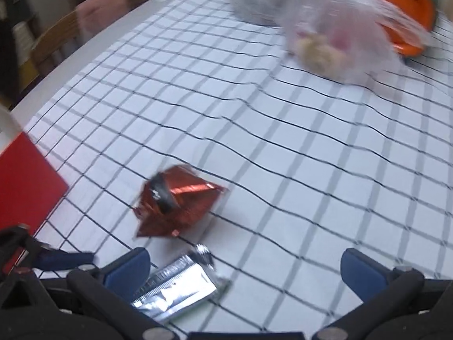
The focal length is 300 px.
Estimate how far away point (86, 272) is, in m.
0.080
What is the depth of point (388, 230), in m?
0.273
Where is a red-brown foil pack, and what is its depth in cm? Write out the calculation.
Position in the image: (174, 199)
Edge pixels: (145, 236), (194, 173)
Apparent size = sqrt((194 - 145)**2 + (236 - 173)**2) = 80 px
Real size ~ 6.9 cm
Distance from the camera = focal length * real size / apparent size = 300 * 6.9 / 80 = 25.9 cm
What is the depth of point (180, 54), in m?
0.473
